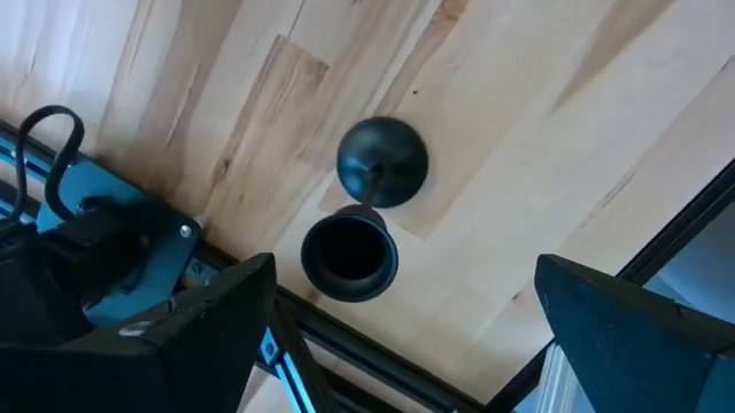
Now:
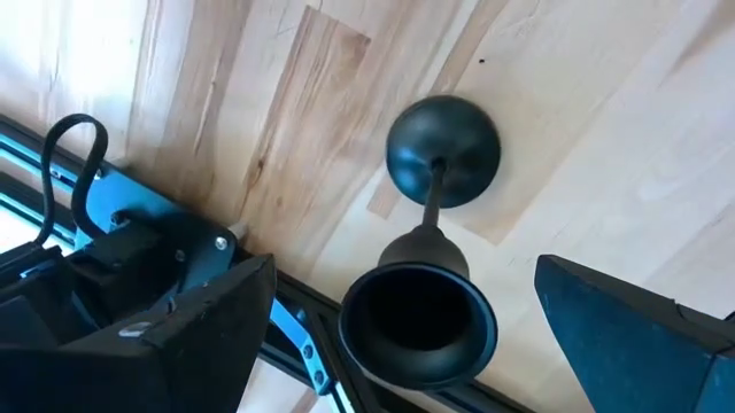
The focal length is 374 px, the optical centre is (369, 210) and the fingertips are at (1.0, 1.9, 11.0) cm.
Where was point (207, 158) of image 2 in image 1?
[177, 155]
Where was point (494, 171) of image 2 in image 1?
[422, 180]
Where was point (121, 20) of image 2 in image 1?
[106, 26]
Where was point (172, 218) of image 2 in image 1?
[140, 206]
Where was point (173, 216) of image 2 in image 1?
[141, 204]
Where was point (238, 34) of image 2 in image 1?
[216, 50]
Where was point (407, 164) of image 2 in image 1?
[353, 169]
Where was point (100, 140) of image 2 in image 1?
[76, 131]
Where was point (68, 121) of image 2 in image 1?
[44, 111]
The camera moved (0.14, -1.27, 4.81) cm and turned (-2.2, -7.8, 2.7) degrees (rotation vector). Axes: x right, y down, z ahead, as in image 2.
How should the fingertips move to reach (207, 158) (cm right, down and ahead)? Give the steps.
In image 1: (177, 155)
Lens distortion: small
Without the rotation = (177, 155) rotated by (2.2, 7.8, -2.7) degrees = (234, 151)
Disparity in x = 234 - 207 = 27 px
Pixels from centre = 234 - 369 = -135 px
Depth = (focal length × move right - pixels from centre × move ahead) / disparity = (374 × 0.14 - (-135) × 4.81) / 27 = (52.36 - (-649.35)) / 27 = 701.71 / 27 = 26.0 cm
Right of the camera = (x - centre x) × depth / focal length = (207 - 369) × 26.0 / 374 = -11.3 cm
Down from the camera = (y - centre y) × depth / focal length = (158 - 210) × 26.0 / 374 = -3.6 cm
From the fingertips = (right, down, depth) - fingertips = (-11.3, -3.6, 26.0) - (1.0, 1.9, 11.0) = (-12.3, -5.5, 15.0) cm
Is that point where the fingertips would close? no
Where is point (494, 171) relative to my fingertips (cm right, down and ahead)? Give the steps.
In image 1: (422, 180)
Lens distortion: small
Without the rotation = (422, 180) rotated by (2.2, 7.8, -2.7) degrees = (474, 161)
Disparity in x = 474 - 494 = -20 px
Pixels from centre = 474 - 369 = 105 px
Depth = (focal length × move right - pixels from centre × move ahead) / disparity = (374 × 0.14 - 105 × 4.81) / (-20) = (52.36 - 505.05) / (-20) = -452.69 / (-20) = 22.6 cm
Right of the camera = (x - centre x) × depth / focal length = (494 - 369) × 22.6 / 374 = 7.6 cm
Down from the camera = (y - centre y) × depth / focal length = (171 - 210) × 22.6 / 374 = -2.4 cm
From the fingertips = (right, down, depth) - fingertips = (7.6, -2.4, 22.6) - (1.0, 1.9, 11.0) = (6.6, -4.3, 11.6) cm
Is that point where the fingertips would close? no
